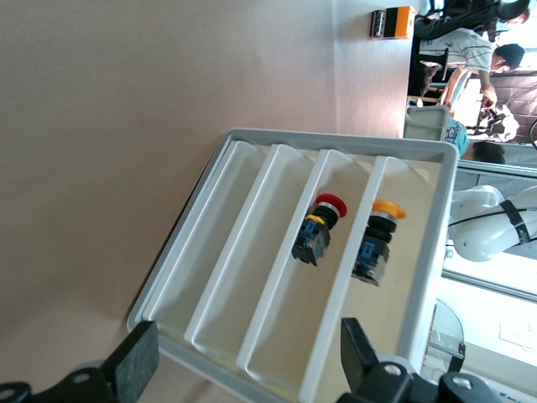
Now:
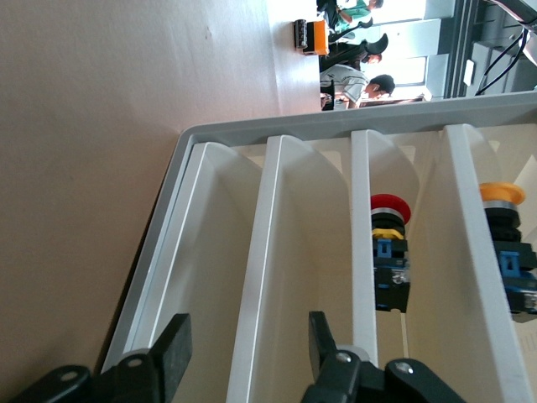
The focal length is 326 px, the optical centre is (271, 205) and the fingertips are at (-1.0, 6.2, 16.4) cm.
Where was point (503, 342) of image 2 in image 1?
[337, 291]
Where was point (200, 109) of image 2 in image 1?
[244, 112]
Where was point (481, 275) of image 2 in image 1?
[346, 252]
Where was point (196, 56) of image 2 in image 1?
[243, 79]
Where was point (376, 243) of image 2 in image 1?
[306, 223]
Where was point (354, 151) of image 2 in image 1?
[316, 164]
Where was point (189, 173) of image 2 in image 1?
[223, 161]
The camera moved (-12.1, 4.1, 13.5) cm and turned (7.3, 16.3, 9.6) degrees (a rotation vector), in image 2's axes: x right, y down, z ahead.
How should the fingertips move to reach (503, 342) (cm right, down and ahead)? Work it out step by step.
Same point in image 1: (337, 291)
Lens distortion: small
Corrected for the turn = (337, 291) rotated by (-7.3, -16.3, -9.6) degrees = (262, 330)
Parallax in x = 262 − 503 = -241 px
Pixels from centre = 262 − 271 = -9 px
Depth = (focal length × move right − pixels from centre × move ahead) ÷ parallax = (326 × (-12.1) − (-9) × 13.5) ÷ (-241) = (-3944.6 − (-121.5)) ÷ (-241) = -3823.1 ÷ (-241) = 15.9 cm
Right of the camera ≈ 11.5 cm
Down from the camera ≈ 6.8 cm
From the fingertips = (right, down, depth) − fingertips = (11.5, 6.8, 15.9) − (-1.0, 6.2, 16.4) = (12.5, 0.6, -0.5) cm
Between the fingers? no
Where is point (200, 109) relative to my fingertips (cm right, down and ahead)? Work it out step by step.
Same point in image 1: (244, 112)
Lens distortion: small
Corrected for the turn = (244, 112) rotated by (-7.3, -16.3, -9.6) degrees = (135, 165)
Parallax in x = 135 − 200 = -65 px
Pixels from centre = 135 − 271 = -136 px
Depth = (focal length × move right − pixels from centre × move ahead) ÷ parallax = (326 × (-12.1) − (-136) × 13.5) ÷ (-65) = (-3944.6 − (-1836)) ÷ (-65) = -2108.6 ÷ (-65) = 32.4 cm
Right of the camera = (x − centre x) × depth ÷ focal length = (200 − 271) × 32.4 ÷ 326 = -7.1 cm
Down from the camera = (y − centre y) × depth ÷ focal length = (109 − 205) × 32.4 ÷ 326 = -9.5 cm
From the fingertips = (right, down, depth) − fingertips = (-7.1, -9.5, 32.4) − (-1.0, 6.2, 16.4) = (-6.1, -15.7, 16.0) cm
Between the fingers? no
